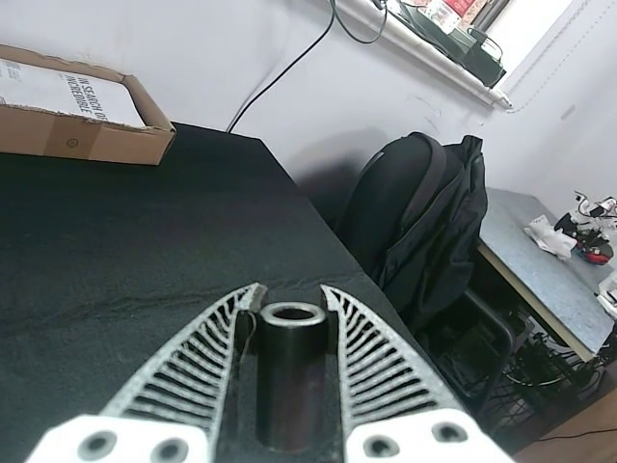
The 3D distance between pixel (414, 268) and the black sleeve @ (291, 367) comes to 91.6 cm.
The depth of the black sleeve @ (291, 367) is 11.7 cm.
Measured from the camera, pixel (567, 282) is 121.4 cm away.
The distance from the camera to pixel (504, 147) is 140.1 cm.
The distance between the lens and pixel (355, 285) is 58.6 cm.
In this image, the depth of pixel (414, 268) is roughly 99.6 cm.
